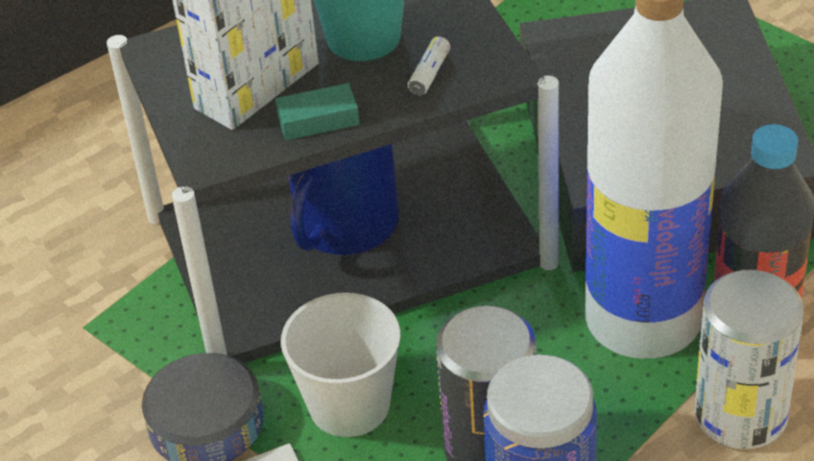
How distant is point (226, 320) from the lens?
1.346 metres

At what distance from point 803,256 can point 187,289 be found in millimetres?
472

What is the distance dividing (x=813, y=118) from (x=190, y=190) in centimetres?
56.9

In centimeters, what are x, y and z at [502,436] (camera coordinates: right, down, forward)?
(6.0, 12.9, 110.6)

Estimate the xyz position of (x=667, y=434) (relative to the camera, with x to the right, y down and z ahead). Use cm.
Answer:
(18.6, 14.6, 126.1)

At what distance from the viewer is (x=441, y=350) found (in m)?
1.170

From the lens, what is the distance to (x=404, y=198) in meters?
1.428

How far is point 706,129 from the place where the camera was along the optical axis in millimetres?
1165

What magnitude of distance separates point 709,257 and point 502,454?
1.119 feet

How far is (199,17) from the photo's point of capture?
1.177m

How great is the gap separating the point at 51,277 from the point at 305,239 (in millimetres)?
221

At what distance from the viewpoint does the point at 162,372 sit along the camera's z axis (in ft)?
4.211

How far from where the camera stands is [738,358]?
117.7 cm

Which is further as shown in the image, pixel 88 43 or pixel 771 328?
pixel 88 43

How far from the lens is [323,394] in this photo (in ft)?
4.033

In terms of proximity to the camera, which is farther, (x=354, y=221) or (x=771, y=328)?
(x=354, y=221)

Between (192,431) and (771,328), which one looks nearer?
(771,328)

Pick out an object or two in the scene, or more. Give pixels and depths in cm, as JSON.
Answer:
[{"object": "block", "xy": [317, 111], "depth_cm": 122.2}, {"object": "can", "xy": [473, 371], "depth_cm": 115.3}]
